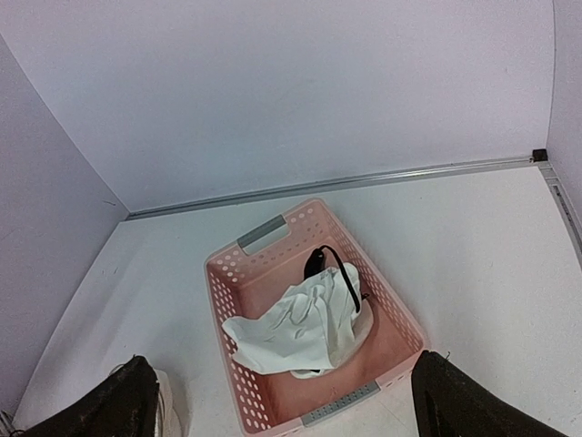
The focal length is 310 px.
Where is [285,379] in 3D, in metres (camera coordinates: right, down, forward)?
(0.001, 0.208, 0.373)

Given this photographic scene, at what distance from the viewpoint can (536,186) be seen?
40.8 centimetres

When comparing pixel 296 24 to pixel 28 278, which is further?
pixel 28 278

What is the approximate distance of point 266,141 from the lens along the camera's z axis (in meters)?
0.635

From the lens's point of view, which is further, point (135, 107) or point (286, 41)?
point (135, 107)

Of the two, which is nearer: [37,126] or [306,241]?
[306,241]

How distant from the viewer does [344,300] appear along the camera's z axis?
0.317 meters

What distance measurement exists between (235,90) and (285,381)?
1.654 feet

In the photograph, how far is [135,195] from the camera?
0.889 meters

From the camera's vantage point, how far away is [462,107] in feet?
1.533

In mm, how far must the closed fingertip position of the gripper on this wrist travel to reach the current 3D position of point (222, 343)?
289

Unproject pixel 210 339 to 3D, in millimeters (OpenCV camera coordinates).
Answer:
(-119, 191, 465)

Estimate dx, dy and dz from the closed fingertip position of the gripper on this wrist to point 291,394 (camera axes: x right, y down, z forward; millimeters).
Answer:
(8, 171, 261)

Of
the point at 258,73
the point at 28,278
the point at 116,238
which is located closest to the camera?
the point at 258,73

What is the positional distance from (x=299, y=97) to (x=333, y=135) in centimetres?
9.8

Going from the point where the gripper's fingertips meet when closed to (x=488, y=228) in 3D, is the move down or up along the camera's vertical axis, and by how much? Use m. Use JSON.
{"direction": "up", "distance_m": 0.037}

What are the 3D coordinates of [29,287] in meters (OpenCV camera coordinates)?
(-0.678, 0.180, 0.625)

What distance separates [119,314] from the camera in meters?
0.596

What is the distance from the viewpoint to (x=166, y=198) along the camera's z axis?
85.9 centimetres

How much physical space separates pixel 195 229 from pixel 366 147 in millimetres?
416

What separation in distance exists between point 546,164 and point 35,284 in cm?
120.5

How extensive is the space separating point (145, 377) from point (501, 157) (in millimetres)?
655

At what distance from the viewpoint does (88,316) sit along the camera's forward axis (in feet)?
2.091

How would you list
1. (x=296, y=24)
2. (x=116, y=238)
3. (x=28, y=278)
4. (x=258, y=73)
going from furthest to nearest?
(x=116, y=238) > (x=28, y=278) > (x=258, y=73) > (x=296, y=24)

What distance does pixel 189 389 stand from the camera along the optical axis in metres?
0.411

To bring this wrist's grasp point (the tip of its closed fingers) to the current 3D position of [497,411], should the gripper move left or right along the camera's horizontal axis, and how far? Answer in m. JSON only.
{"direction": "right", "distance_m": 0.051}

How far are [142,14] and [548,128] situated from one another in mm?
802
